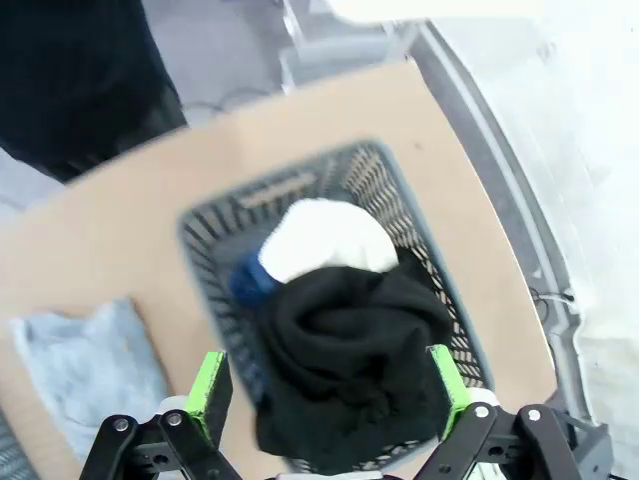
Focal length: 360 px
The range from the camera to the point at (204, 404) is 10.6 cm.
Measured from the camera, the point at (442, 159) is 50.4 cm away.
The point at (355, 166) and the point at (204, 404) sit about 33.7 cm from each other.
A string stretched from the point at (442, 159) to the point at (487, 411) would measure 46.6 cm.
The photo places the point at (306, 359) at a depth of 25.2 cm.
